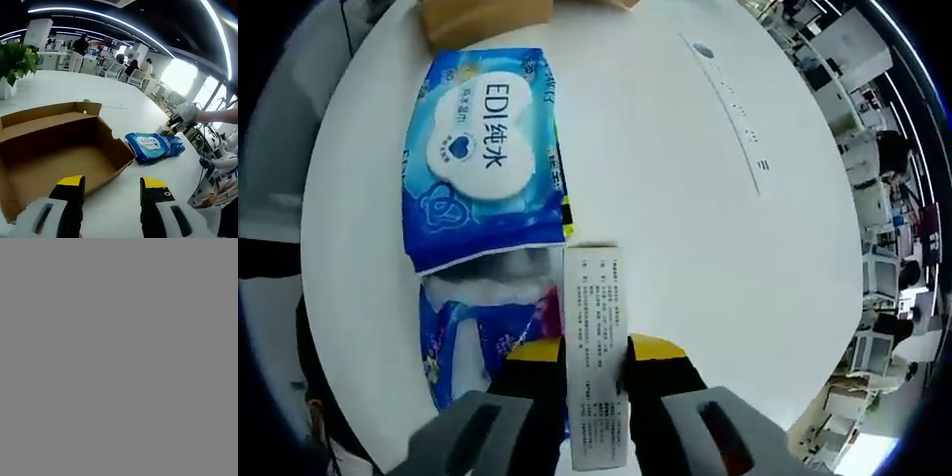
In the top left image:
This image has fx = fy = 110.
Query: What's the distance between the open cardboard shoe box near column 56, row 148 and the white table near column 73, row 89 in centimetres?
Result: 43.4 cm
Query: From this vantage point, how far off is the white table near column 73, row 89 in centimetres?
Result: 57.2 cm
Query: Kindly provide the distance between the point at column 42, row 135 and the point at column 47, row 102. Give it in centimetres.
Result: 27.4 cm
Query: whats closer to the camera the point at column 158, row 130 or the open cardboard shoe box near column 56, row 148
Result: The open cardboard shoe box near column 56, row 148
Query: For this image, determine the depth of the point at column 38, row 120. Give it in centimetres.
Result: 25.7 cm
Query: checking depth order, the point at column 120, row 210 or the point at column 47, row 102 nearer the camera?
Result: The point at column 120, row 210
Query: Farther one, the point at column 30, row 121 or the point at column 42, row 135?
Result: The point at column 30, row 121
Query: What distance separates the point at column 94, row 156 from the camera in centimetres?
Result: 27.8 cm
